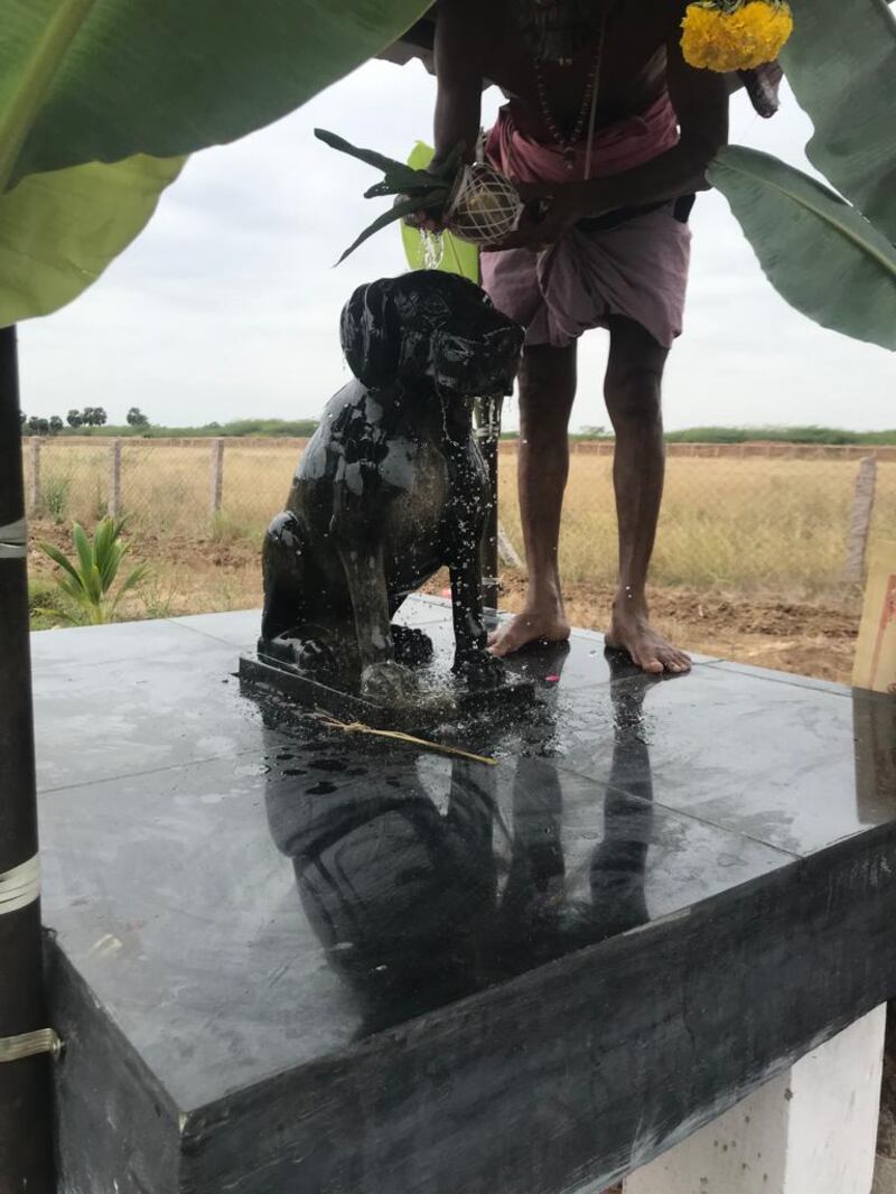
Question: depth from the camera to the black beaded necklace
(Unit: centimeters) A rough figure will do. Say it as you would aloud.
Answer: two hundred thirty-six centimetres

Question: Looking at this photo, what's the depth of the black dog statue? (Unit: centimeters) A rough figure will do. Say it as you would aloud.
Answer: one hundred ninety centimetres

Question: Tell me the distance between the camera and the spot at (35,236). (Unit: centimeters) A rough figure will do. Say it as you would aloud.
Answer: one hundred twenty centimetres

